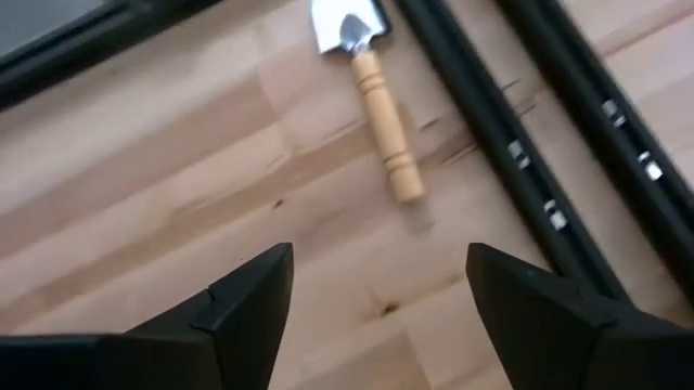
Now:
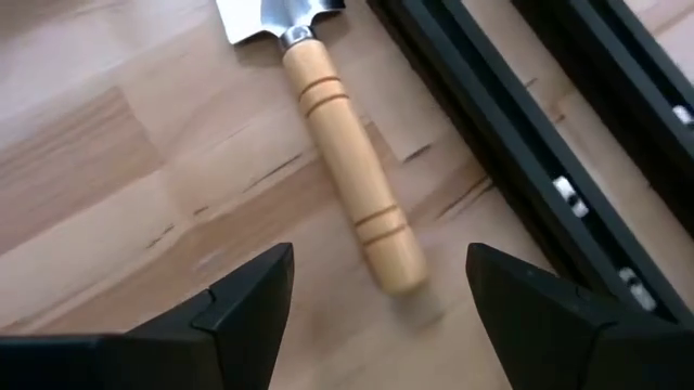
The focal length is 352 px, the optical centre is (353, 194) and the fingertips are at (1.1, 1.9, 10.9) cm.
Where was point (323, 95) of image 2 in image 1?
[372, 85]
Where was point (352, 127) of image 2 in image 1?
[388, 105]
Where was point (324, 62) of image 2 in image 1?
[375, 64]
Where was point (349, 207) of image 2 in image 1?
[381, 152]
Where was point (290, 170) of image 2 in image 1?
[350, 129]
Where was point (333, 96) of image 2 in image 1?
[378, 86]
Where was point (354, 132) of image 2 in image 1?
[388, 108]
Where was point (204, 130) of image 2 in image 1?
[302, 103]
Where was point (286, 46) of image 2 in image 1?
[353, 54]
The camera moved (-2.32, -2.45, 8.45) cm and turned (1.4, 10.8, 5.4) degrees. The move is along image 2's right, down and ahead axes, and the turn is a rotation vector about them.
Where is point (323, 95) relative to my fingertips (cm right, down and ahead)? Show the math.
In image 1: (372, 85)
Lens distortion: small
Corrected for the turn = (372, 85) rotated by (-1.4, -10.8, -5.4) degrees = (296, 95)
Parallax in x = 296 - 323 = -27 px
Pixels from centre = 296 - 353 = -57 px
Depth = (focal length × move right - pixels from centre × move ahead) / parallax = (352 × (-2.32) - (-57) × 8.45) / (-27) = (-816.64 - (-481.65)) / (-27) = -334.99 / (-27) = 12.4 cm
Right of the camera = (x - centre x) × depth / focal length = (323 - 353) × 12.4 / 352 = -1.1 cm
Down from the camera = (y - centre y) × depth / focal length = (95 - 194) × 12.4 / 352 = -3.5 cm
Offset = (right, down, depth) - fingertips = (-1.1, -3.5, 12.4) - (1.1, 1.9, 10.9) = (-2.2, -5.4, 1.5) cm
Would closing now pinch that exact spot? no
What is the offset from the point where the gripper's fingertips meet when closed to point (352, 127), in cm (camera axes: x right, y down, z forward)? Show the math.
In image 1: (388, 105)
Lens distortion: small
Corrected for the turn = (388, 105) rotated by (-1.4, -10.8, -5.4) degrees = (313, 114)
Parallax in x = 313 - 352 = -39 px
Pixels from centre = 313 - 353 = -40 px
Depth = (focal length × move right - pixels from centre × move ahead) / parallax = (352 × (-2.32) - (-40) × 8.45) / (-39) = (-816.64 - (-338)) / (-39) = -478.64 / (-39) = 12.3 cm
Right of the camera = (x - centre x) × depth / focal length = (352 - 353) × 12.3 / 352 = 0.0 cm
Down from the camera = (y - centre y) × depth / focal length = (127 - 194) × 12.3 / 352 = -2.3 cm
Offset = (right, down, depth) - fingertips = (0.0, -2.3, 12.3) - (1.1, 1.9, 10.9) = (-1.1, -4.2, 1.4) cm
Would closing now pinch that exact spot? no
